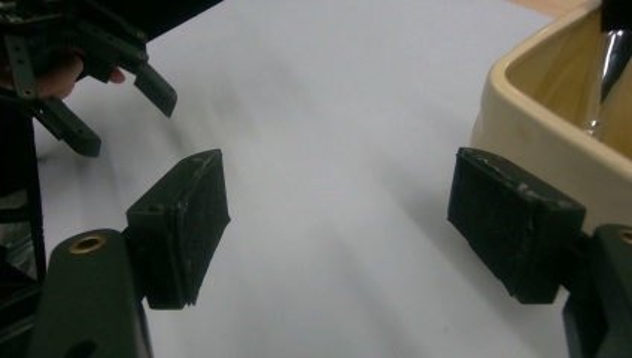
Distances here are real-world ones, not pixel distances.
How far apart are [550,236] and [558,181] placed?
69 mm

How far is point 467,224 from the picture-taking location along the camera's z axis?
9.6 centimetres

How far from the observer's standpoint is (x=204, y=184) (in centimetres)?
8.6

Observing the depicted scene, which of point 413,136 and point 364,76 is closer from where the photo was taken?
point 413,136

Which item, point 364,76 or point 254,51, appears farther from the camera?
point 254,51

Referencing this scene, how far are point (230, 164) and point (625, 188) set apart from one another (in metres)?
0.261

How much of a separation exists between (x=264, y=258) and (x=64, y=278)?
0.180 m

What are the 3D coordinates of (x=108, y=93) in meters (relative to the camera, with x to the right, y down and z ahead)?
(-0.261, -0.108, 0.405)

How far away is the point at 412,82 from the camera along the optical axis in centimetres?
29.5

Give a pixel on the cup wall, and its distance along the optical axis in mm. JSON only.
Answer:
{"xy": [543, 112], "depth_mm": 117}

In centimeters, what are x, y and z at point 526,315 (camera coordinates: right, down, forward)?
(11.6, 7.5, 17.7)

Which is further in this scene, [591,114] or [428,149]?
[428,149]

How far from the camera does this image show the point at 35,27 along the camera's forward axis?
0.219 meters

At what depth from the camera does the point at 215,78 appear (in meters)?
0.371

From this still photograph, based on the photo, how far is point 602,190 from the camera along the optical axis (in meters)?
0.109

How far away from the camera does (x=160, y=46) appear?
0.436 metres

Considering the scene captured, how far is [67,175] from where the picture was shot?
1.112 ft
